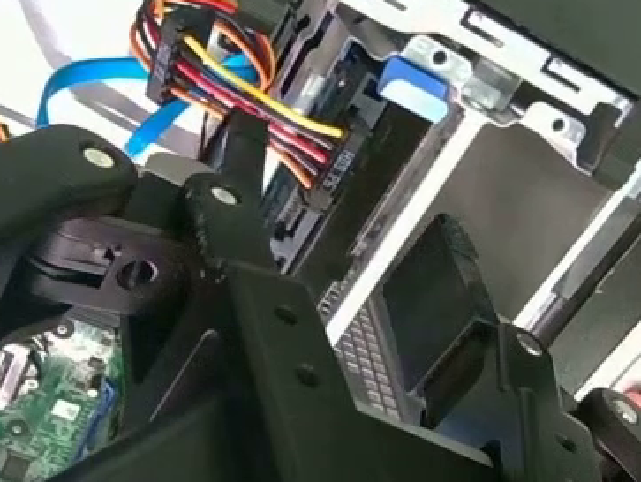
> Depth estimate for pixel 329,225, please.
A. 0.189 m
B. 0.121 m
A. 0.189 m
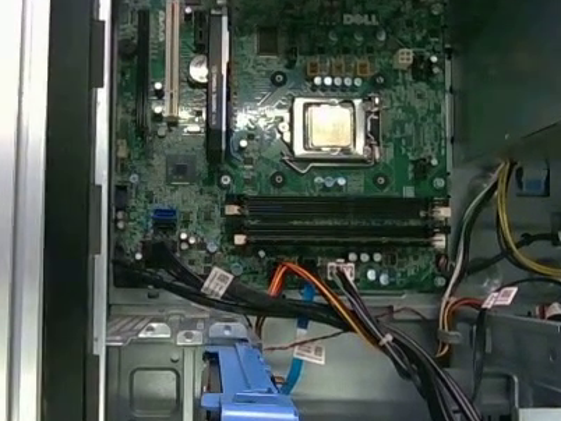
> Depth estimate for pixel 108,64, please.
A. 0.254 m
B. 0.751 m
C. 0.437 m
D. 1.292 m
A. 0.254 m
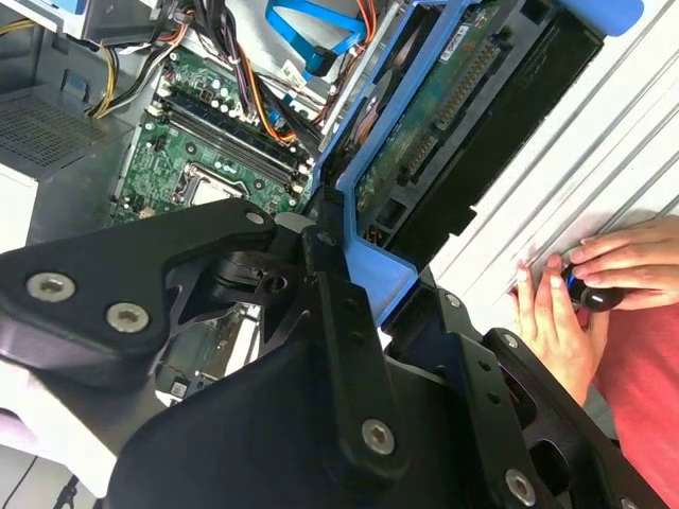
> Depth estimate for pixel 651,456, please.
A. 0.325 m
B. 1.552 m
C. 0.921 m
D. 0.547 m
D. 0.547 m
